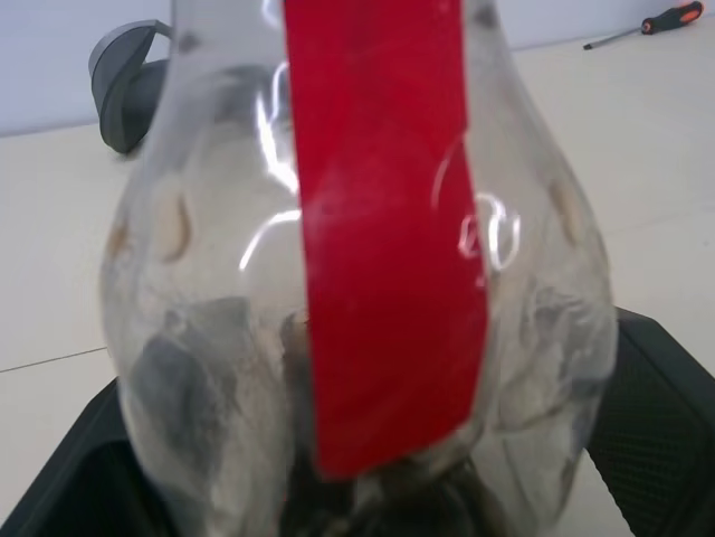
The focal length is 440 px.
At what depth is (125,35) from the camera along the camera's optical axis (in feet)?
1.088

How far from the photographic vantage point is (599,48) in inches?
20.11

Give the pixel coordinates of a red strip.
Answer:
[384, 236]

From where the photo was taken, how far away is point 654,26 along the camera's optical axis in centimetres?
51.5

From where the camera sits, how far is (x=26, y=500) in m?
0.057

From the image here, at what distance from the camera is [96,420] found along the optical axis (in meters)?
0.063

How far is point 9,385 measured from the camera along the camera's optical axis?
0.179 m

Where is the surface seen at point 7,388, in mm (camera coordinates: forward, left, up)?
(177, 144, -48)

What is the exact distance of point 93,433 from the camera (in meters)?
0.063

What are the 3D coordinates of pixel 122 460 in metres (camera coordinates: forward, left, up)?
(0.065, 0.036, -0.028)

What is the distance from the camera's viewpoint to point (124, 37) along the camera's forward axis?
33.1cm
